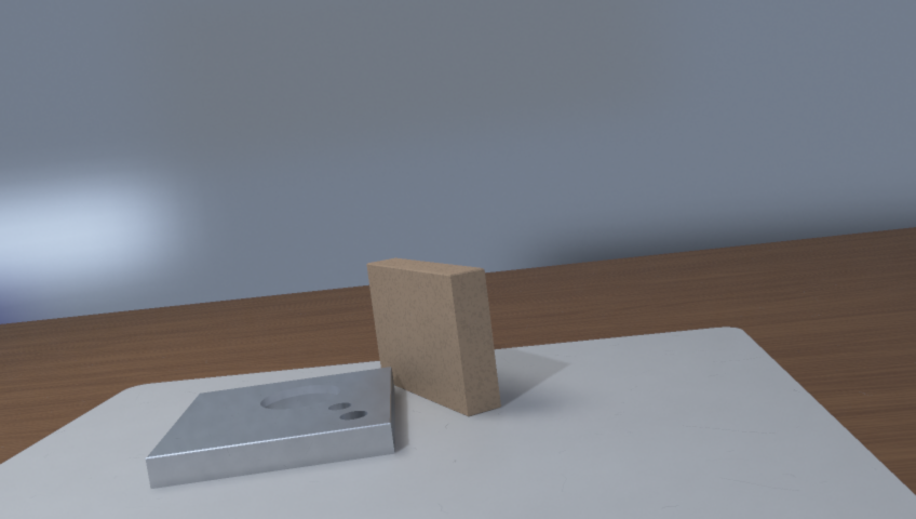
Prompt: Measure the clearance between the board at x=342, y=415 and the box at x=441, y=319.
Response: 5 mm

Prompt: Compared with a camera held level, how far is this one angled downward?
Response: 7°

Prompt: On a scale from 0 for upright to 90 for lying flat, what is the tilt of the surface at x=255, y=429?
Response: 90°

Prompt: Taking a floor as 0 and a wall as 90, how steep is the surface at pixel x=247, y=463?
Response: 90°

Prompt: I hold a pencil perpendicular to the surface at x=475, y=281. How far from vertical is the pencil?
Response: 90°

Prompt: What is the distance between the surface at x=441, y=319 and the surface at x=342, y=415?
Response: 77 mm

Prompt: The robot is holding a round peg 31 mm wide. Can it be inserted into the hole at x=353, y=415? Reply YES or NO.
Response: NO

